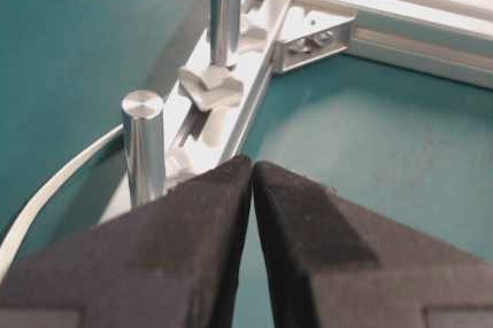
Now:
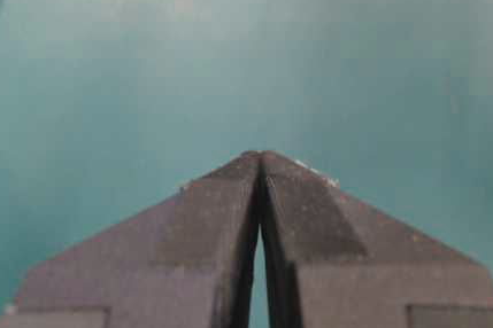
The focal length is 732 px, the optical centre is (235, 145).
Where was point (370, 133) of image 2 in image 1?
out of view
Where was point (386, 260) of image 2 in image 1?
on the gripper
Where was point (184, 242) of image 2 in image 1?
on the gripper
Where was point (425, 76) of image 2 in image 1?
out of view
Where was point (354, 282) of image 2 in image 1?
on the gripper
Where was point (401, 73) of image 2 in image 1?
out of view
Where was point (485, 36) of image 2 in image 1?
out of view
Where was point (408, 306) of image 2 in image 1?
on the gripper
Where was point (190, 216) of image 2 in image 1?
on the gripper
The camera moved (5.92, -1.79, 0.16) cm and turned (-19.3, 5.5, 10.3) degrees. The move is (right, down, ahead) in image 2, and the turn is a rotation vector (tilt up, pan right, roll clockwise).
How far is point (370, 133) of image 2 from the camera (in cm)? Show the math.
In image 1: out of view, so can't triangulate
Estimated depth ≈ 26.5 cm
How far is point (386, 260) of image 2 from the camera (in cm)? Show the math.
In image 1: it moves with the camera, so can't triangulate
Estimated depth ≈ 9.7 cm
